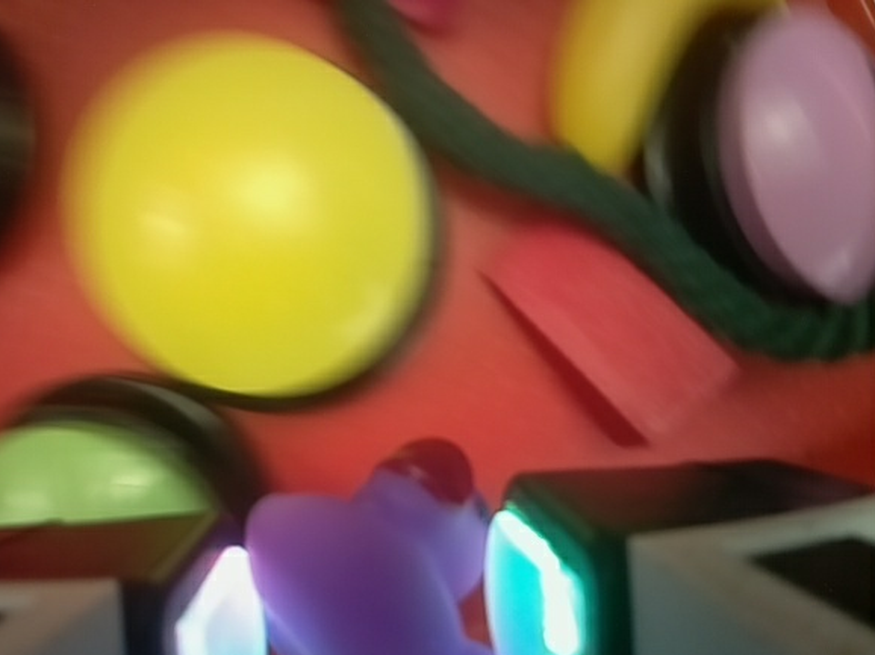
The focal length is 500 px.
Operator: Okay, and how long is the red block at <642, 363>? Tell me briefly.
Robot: The longest visible dimension of the red block at <642, 363> is 6.0 cm.
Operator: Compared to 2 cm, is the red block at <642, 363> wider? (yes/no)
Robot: yes
